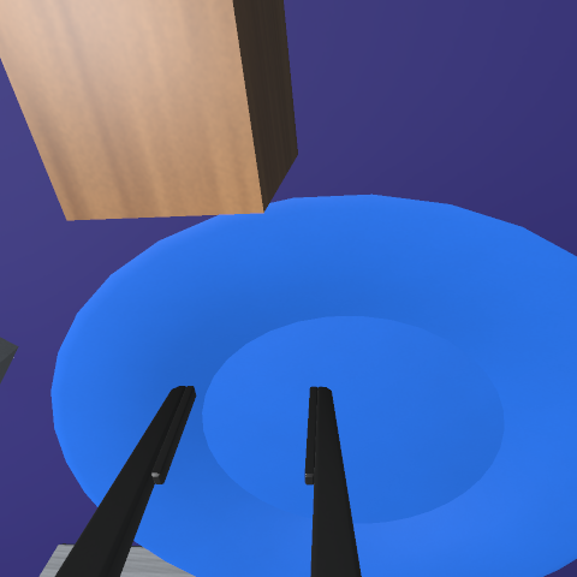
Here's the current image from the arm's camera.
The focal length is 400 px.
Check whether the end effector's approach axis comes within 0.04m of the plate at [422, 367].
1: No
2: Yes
1
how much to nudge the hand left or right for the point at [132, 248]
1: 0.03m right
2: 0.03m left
2
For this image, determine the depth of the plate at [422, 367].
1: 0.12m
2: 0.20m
1
